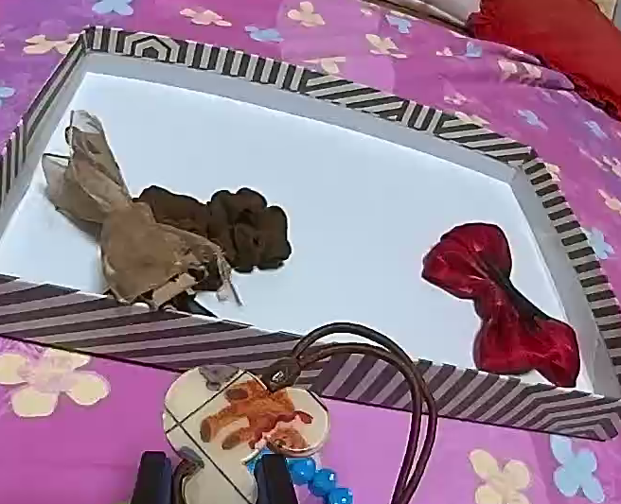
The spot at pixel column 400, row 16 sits 68.6 cm from the camera.
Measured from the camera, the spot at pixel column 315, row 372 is 22.1 cm away.
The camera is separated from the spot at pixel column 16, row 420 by 18.3 cm.
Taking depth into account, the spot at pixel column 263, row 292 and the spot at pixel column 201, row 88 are 17.6 cm apart.
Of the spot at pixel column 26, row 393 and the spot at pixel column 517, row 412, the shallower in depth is the spot at pixel column 26, row 393.
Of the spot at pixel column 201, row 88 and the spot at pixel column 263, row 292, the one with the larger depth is the spot at pixel column 201, row 88.
